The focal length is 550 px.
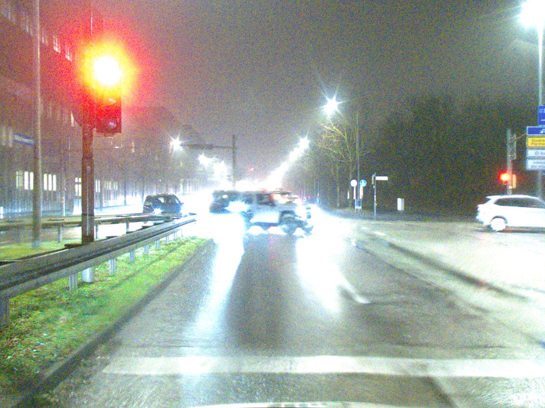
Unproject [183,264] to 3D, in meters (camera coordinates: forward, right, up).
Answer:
(11.60, -1.86, -1.22)

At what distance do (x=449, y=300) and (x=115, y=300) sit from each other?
4.98 meters

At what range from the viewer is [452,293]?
9.05m

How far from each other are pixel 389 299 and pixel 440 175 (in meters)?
57.6

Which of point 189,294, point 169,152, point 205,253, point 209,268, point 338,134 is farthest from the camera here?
point 338,134

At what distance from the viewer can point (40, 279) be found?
5.47 meters

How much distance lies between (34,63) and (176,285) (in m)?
6.89

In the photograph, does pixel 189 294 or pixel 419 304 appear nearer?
pixel 419 304

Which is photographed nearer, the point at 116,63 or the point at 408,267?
the point at 116,63

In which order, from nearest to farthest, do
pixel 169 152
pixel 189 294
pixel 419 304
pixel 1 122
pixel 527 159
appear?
1. pixel 419 304
2. pixel 189 294
3. pixel 527 159
4. pixel 169 152
5. pixel 1 122

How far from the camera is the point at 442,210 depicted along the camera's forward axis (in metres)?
51.2

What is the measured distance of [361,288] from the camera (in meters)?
9.61

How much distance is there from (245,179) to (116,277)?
120 feet

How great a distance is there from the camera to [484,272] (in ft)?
37.8

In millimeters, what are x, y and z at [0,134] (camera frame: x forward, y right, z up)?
(49559, -24281, 5937)

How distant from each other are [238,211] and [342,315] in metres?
16.7

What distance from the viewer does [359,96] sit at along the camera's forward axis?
5571cm

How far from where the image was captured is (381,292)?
920 centimetres

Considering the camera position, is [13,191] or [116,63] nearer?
[116,63]

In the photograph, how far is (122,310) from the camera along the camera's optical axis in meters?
6.69

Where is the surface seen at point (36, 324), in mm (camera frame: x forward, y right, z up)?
(5605, -2378, -1164)

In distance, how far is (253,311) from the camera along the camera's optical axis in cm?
764

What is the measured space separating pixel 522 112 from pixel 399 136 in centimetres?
4954
